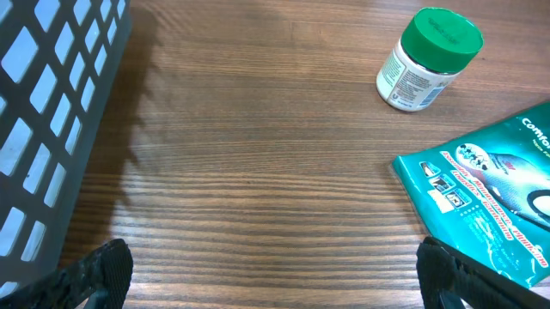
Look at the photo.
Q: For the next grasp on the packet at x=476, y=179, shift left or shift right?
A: Right.
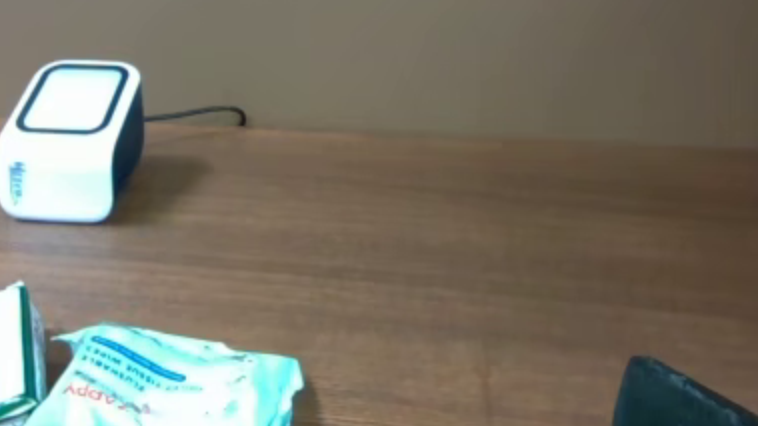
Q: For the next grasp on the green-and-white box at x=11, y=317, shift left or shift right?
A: Left.
